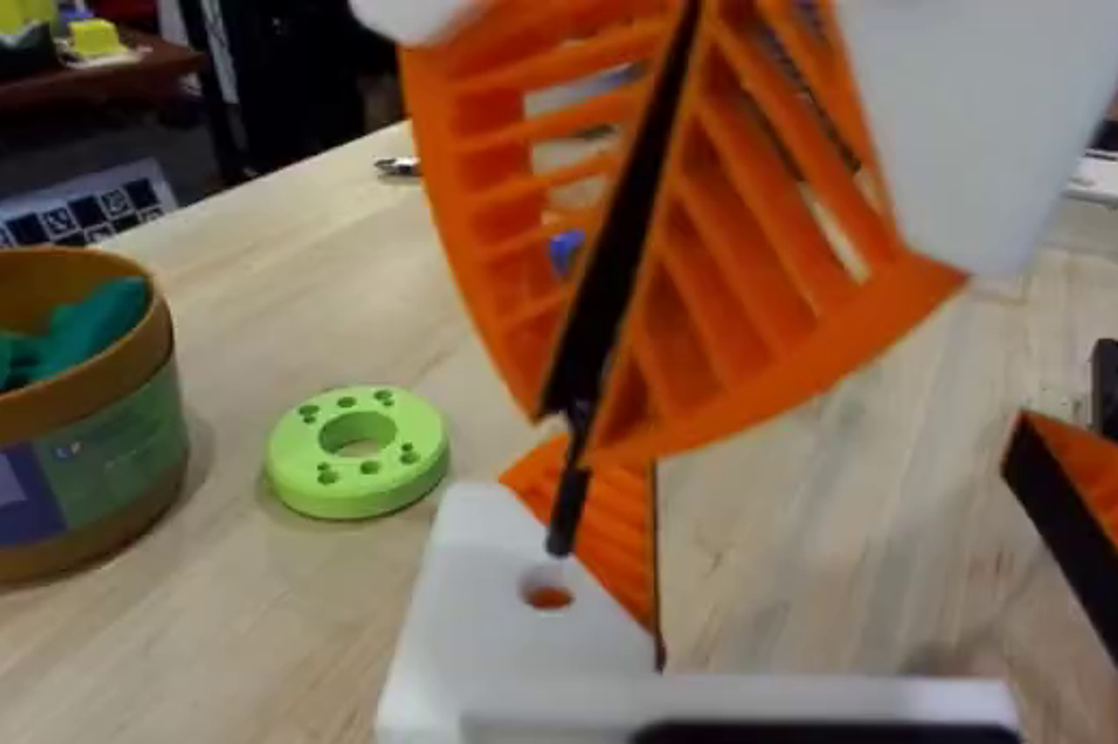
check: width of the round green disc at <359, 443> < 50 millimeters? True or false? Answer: false
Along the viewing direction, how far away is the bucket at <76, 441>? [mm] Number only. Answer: 312
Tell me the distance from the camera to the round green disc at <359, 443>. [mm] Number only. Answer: 422
